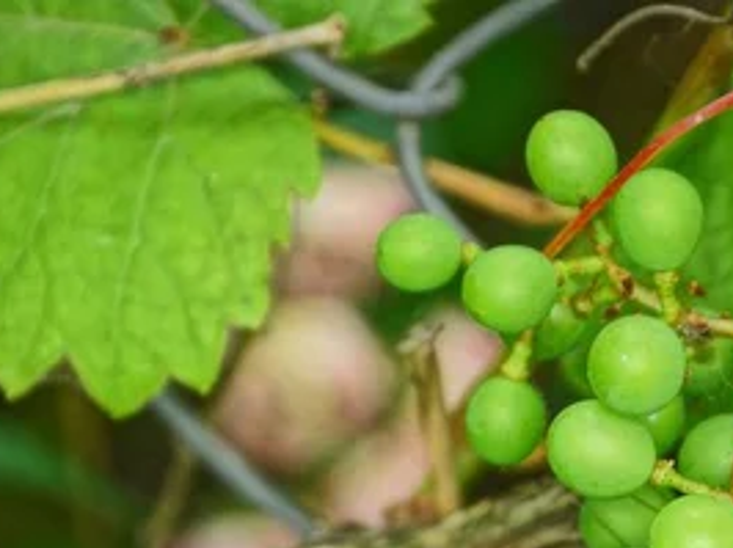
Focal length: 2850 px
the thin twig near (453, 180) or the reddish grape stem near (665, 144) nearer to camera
It looks like the reddish grape stem is nearer.
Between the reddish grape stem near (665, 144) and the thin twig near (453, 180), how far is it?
Approximately 7.5 cm.
